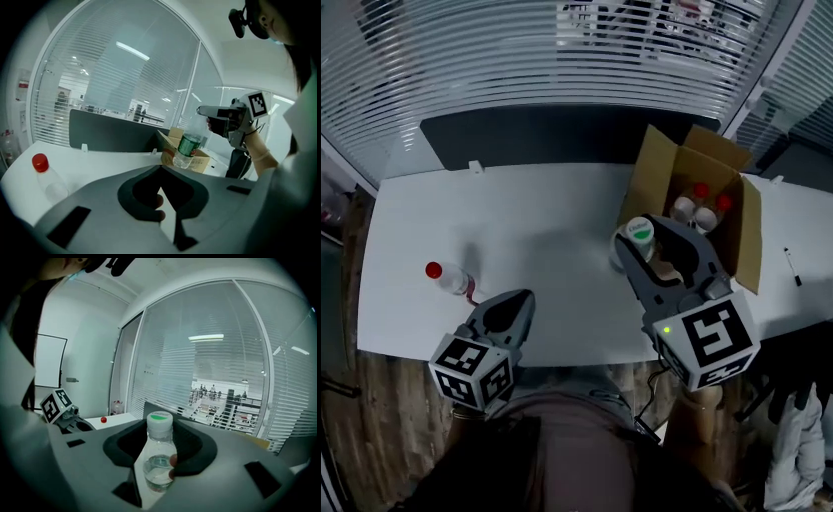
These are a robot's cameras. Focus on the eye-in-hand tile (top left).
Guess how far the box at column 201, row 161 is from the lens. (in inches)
13.9 in
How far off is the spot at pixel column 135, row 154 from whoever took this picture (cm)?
56.3 cm
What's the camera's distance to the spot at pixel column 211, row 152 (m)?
1.307 m
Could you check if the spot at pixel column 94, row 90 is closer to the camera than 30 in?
Yes
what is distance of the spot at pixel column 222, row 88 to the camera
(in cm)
138.7 cm
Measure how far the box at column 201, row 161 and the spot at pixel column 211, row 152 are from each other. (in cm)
130.3 cm
